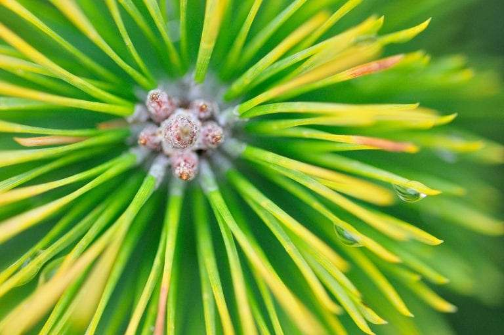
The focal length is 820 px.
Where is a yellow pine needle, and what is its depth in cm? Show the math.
Position in the image: (328, 108)
Opposite edges: (241, 115), (417, 107)
Span in the image = sqrt((417 - 241)**2 + (115 - 107)**2) = 176 px
Physical span ~ 2.6 cm
Distance from the camera = focal length * physical span / span in the image = 820 * 2.6 / 176 = 12.1 cm
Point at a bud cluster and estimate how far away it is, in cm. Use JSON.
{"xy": [180, 130], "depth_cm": 12.9}
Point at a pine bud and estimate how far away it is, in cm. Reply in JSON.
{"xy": [181, 130], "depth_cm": 12.9}
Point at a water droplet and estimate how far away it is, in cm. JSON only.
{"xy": [408, 193], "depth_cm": 12.9}
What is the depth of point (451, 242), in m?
0.182
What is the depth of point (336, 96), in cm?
15.6
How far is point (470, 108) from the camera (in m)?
0.178
